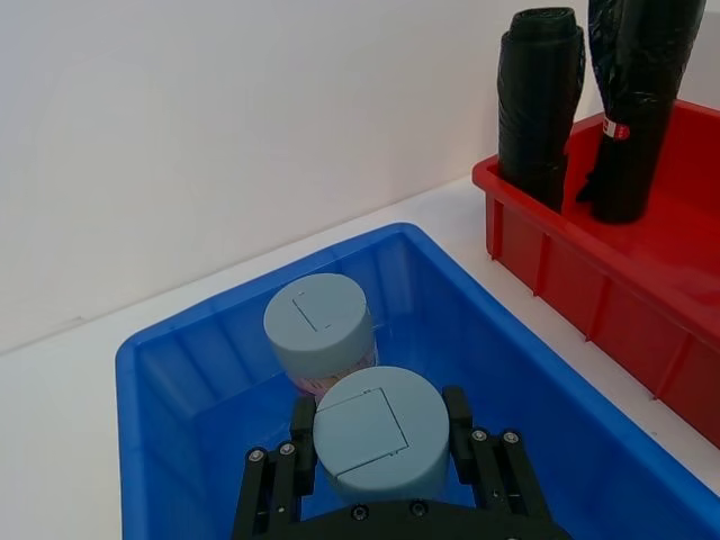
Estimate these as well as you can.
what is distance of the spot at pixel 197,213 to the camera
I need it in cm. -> 32.8 centimeters
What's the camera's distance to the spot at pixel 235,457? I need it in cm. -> 24.2 centimeters
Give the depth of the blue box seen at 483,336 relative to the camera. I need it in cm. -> 21.7 centimeters
